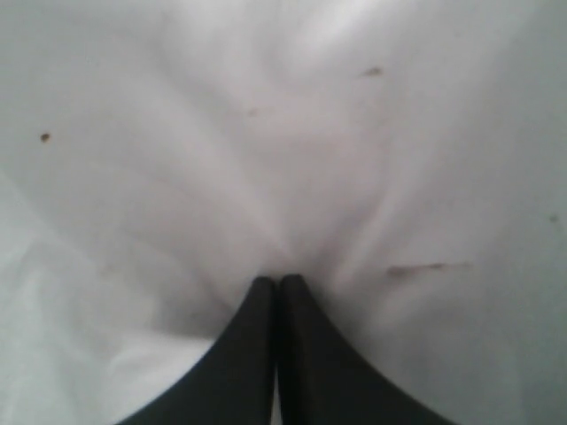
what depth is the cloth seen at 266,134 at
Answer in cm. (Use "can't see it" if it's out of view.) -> 11.7
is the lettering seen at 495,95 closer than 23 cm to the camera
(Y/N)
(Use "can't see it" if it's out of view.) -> can't see it
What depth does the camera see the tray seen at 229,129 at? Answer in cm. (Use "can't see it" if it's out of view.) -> can't see it
